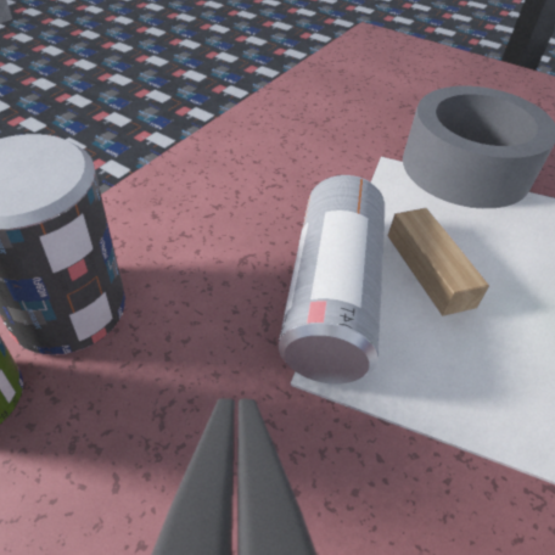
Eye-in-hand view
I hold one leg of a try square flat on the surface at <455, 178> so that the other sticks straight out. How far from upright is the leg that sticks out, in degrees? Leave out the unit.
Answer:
90
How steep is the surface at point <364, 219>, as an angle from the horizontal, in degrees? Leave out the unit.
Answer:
24
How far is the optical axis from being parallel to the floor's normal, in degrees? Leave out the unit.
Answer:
42
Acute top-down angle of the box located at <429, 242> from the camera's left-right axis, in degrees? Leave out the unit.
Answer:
72
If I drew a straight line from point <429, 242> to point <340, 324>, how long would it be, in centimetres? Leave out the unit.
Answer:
12.0
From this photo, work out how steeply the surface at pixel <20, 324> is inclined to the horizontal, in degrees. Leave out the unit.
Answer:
90
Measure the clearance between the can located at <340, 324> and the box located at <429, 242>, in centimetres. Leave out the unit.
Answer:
0.9
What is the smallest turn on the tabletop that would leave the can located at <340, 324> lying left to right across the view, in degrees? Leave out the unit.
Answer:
80
